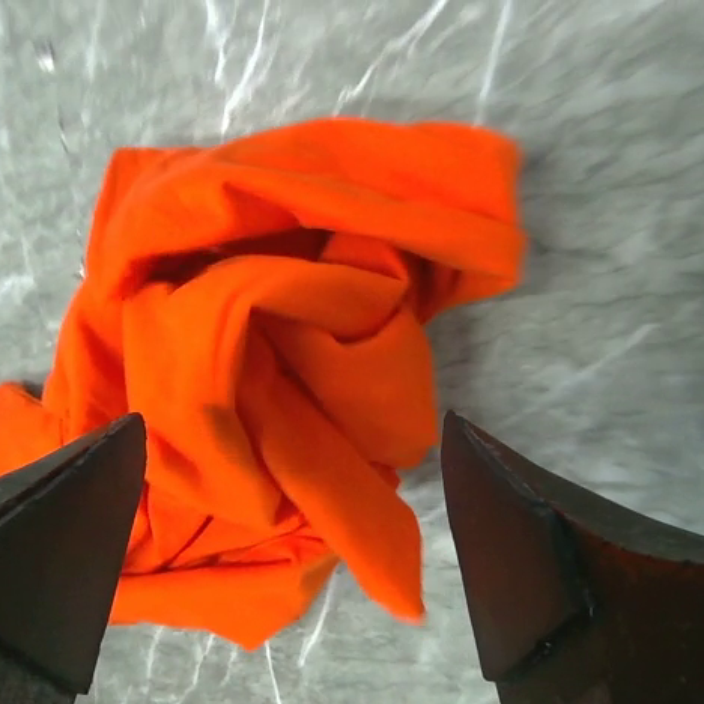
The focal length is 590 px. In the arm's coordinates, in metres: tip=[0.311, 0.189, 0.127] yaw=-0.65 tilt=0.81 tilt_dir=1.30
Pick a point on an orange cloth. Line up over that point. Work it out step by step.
Orange cloth: pixel (271, 270)
Where the gripper would land: (339, 402)
Error right in the image ≈ -0.014 m
Error up in the image ≈ 0.040 m
Image right, in the arm's axes = (cos(yaw), sin(yaw)) = (cos(-0.65), sin(-0.65)) = (0.796, -0.605)
Image up, in the arm's axes = (-sin(yaw), cos(yaw)) = (0.605, 0.796)
Move = error right × image right + error up × image up = -0.014 × (0.796, -0.605) + 0.040 × (0.605, 0.796) = (0.013, 0.040) m
Target = tip + move = (0.311, 0.189) + (0.013, 0.040) = (0.324, 0.229) m
Distance to move = √(0.013² + 0.040²) = 0.042 m
Lined up already (within 0.02 m)? 0.042 ≥ 0.02, so no
